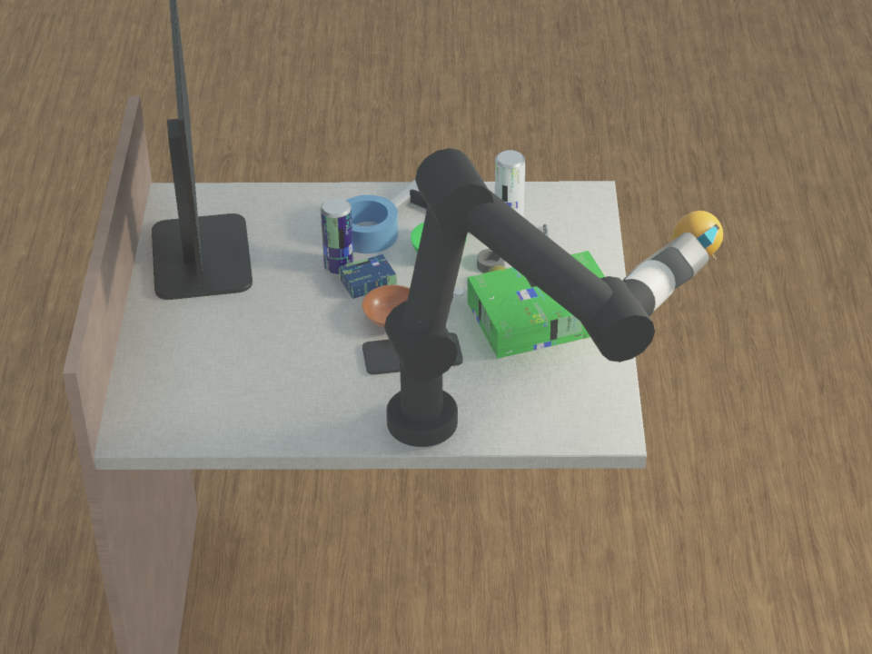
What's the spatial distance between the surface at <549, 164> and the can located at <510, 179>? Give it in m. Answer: Just about 1.77 m.
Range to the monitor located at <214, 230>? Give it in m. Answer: I'd estimate 3.25 m.
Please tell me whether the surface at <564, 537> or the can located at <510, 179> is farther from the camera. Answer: The farther one is the surface at <564, 537>.
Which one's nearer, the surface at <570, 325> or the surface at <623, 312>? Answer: It looks like the surface at <623, 312> is nearer.
